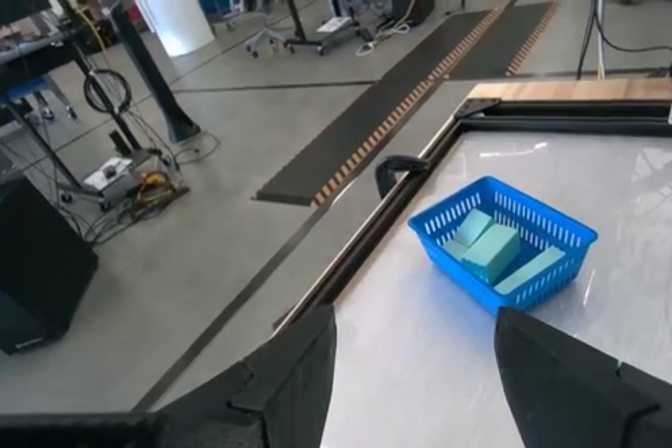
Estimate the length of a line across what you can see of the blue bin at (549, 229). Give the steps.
Physical span ≈ 15.9 cm
Edge pixels: (429, 208), (565, 284)
Apparent span = sqrt((565 - 429)^2 + (284 - 208)^2) = 156 px
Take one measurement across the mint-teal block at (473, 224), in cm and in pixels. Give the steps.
Physical span ≈ 4.1 cm
Edge pixels: (457, 241), (484, 214)
Apparent span = sqrt((484 - 457)^2 + (241 - 214)^2) = 38 px
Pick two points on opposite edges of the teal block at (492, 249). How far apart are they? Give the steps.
Physical span ≈ 4.0 cm
Edge pixels: (478, 238), (509, 263)
Apparent span = sqrt((509 - 478)^2 + (263 - 238)^2) = 40 px
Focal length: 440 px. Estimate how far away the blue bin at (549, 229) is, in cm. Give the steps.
Distance from the camera = focal length * physical span / apparent span = 440 * 15.9 / 156 = 44.8 cm
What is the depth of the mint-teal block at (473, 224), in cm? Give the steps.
Distance from the camera = focal length * physical span / apparent span = 440 * 4.1 / 38 = 47.5 cm
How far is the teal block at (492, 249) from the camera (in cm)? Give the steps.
Distance from the camera = focal length * physical span / apparent span = 440 * 4.0 / 40 = 44.0 cm
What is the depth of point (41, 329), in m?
1.929
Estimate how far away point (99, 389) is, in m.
1.694
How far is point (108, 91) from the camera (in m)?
2.917
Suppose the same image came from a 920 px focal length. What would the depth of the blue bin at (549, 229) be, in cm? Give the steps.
Distance from the camera = focal length * physical span / apparent span = 920 * 15.9 / 156 = 93.8 cm
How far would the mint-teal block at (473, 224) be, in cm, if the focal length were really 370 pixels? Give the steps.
Distance from the camera = focal length * physical span / apparent span = 370 * 4.1 / 38 = 39.9 cm
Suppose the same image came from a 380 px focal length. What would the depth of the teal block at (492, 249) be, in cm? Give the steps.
Distance from the camera = focal length * physical span / apparent span = 380 * 4.0 / 40 = 38.0 cm
